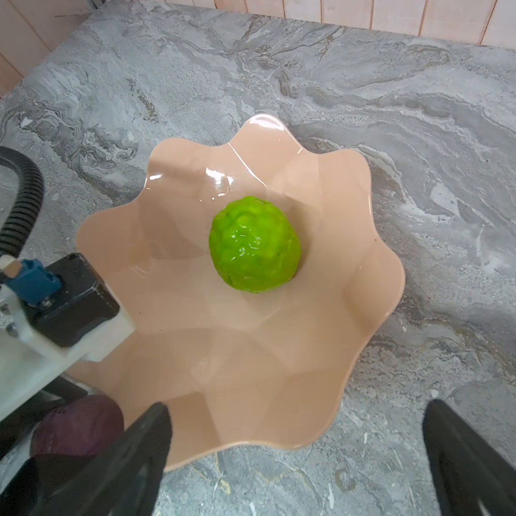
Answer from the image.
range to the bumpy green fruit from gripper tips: 132 mm
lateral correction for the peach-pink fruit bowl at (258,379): Left
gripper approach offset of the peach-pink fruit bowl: 87 mm
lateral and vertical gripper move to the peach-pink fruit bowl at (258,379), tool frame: Left by 24 mm / down by 83 mm
